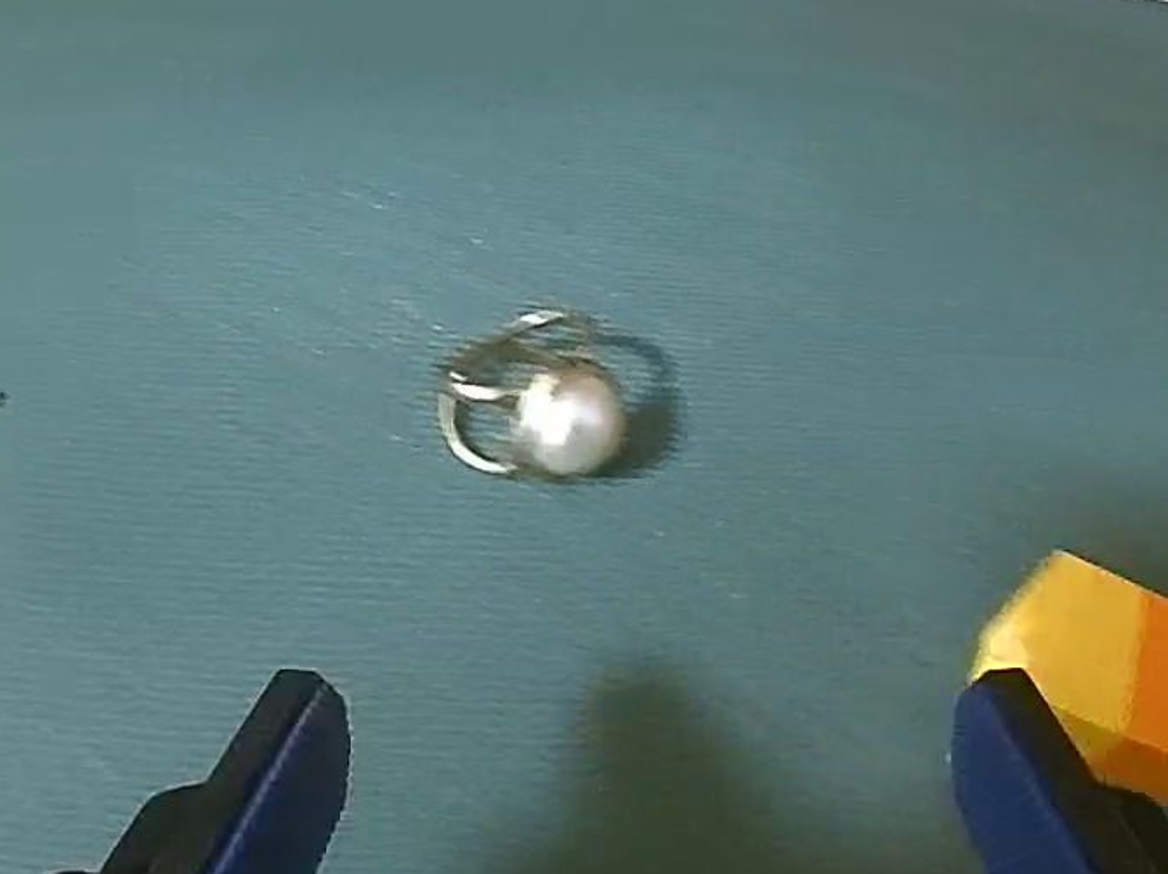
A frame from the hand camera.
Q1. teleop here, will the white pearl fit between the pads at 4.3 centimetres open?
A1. Yes.

